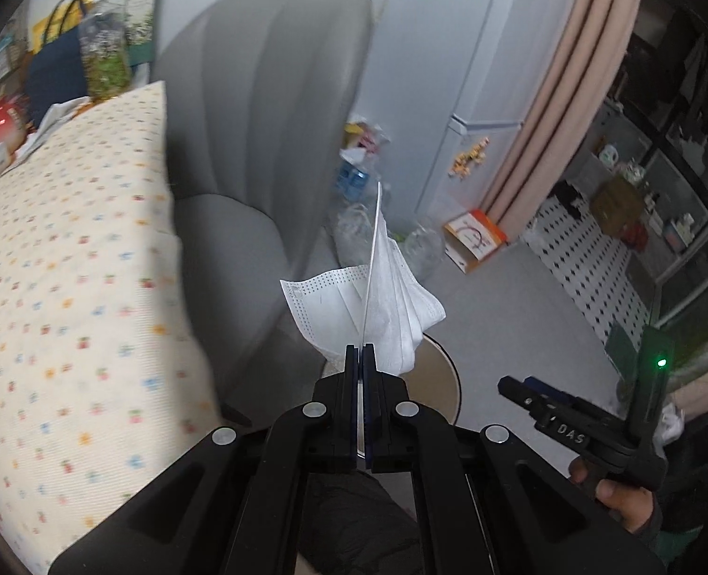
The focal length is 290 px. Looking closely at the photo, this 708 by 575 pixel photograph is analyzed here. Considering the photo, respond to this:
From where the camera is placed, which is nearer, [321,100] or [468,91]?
[321,100]

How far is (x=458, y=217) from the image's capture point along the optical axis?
1.17 meters

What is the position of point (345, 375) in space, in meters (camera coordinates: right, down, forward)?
(-0.003, 0.032, 0.101)

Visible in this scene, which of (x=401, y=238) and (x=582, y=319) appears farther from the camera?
(x=582, y=319)

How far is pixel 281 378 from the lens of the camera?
0.83 metres

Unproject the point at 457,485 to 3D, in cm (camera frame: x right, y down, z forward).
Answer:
(2.2, 4.3, 4.9)

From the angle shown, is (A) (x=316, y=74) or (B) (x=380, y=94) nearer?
(A) (x=316, y=74)

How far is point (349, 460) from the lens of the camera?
0.215ft

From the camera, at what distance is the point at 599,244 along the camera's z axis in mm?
1563

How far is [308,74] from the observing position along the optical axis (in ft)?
1.12

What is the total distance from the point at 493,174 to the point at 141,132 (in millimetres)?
1219

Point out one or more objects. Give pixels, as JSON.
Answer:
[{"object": "table", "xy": [65, 271]}]

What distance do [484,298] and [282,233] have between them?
89.2cm

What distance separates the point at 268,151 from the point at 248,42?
9.19 inches

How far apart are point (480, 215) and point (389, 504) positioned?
1229mm

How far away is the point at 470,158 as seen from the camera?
83.4cm

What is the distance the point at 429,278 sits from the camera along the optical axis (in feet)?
3.64

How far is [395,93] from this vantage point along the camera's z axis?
0.81m
